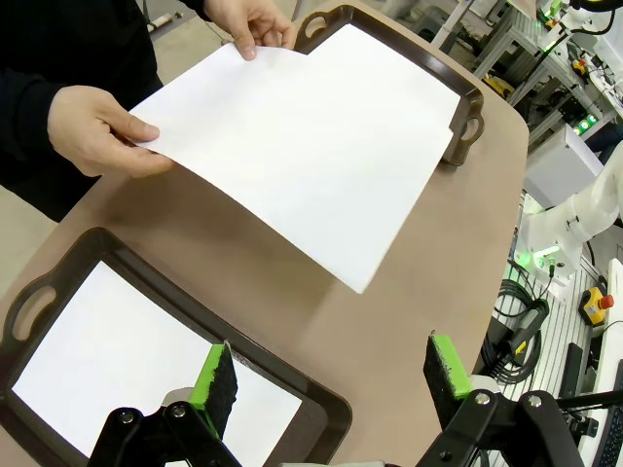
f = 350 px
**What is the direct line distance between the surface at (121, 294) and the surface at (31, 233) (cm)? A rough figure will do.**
124 cm

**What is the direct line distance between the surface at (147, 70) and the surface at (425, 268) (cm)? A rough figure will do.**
60 cm

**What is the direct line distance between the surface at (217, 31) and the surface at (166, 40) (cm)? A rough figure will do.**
31 cm

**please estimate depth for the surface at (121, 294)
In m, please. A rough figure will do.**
0.37 m

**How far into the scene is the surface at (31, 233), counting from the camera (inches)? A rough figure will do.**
46 in

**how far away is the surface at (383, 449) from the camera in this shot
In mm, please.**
394 mm

